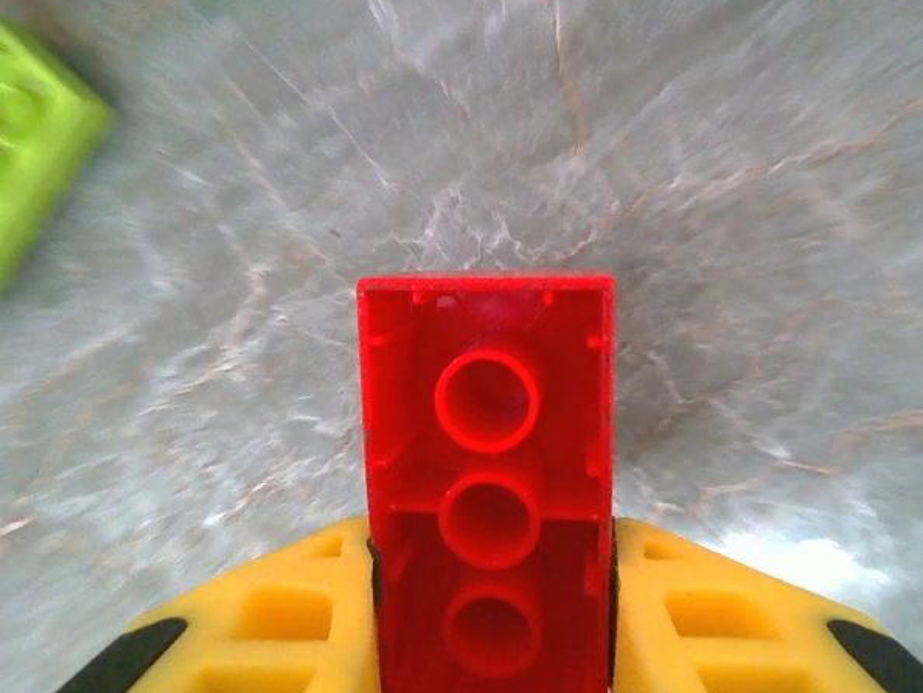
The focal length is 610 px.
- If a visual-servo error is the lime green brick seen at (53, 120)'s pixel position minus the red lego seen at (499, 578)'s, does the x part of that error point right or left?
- Left.
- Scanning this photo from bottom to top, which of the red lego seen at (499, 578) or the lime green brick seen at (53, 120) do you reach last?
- The lime green brick.
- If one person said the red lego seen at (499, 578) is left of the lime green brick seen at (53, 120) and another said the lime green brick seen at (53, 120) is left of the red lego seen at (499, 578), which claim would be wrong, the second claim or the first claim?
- The first claim.
